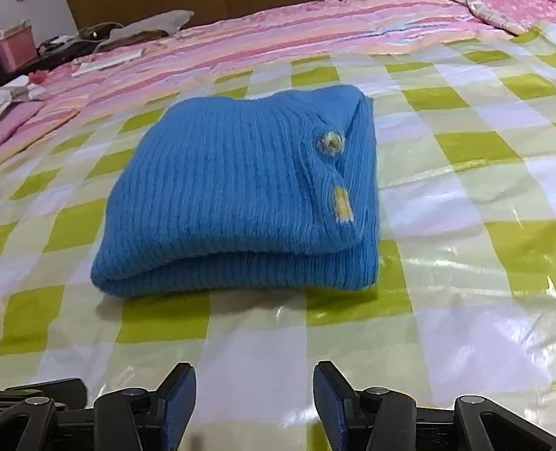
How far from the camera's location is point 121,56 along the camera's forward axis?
1138 mm

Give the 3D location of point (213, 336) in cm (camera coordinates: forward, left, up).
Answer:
(22.4, 3.4, -5.9)

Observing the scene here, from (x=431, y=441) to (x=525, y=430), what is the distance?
2.3cm

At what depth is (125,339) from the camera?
0.23 metres

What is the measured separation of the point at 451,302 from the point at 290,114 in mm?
155

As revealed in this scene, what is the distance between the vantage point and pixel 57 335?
0.25 metres

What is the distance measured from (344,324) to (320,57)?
47.0 centimetres

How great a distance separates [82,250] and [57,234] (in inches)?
1.95

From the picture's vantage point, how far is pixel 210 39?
96.8 centimetres

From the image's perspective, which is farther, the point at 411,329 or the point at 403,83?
the point at 403,83

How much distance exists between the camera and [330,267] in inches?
8.72

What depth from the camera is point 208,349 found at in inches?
8.57

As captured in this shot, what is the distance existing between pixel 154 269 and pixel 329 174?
11.1 cm

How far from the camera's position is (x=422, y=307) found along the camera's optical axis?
0.683 ft

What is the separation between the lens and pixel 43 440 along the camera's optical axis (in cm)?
6.4

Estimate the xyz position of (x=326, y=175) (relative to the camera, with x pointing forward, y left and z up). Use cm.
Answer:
(23.1, -2.6, 2.7)

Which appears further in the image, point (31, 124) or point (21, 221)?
point (31, 124)

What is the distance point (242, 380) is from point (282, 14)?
1078 mm

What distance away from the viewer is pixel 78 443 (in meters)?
0.08

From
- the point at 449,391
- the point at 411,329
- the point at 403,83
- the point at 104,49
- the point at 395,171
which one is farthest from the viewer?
the point at 104,49

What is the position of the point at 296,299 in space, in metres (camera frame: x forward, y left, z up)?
(0.235, -0.010, -0.040)

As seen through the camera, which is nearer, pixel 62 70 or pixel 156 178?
pixel 156 178

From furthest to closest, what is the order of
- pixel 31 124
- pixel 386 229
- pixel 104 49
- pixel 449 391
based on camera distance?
pixel 104 49 > pixel 31 124 > pixel 386 229 > pixel 449 391
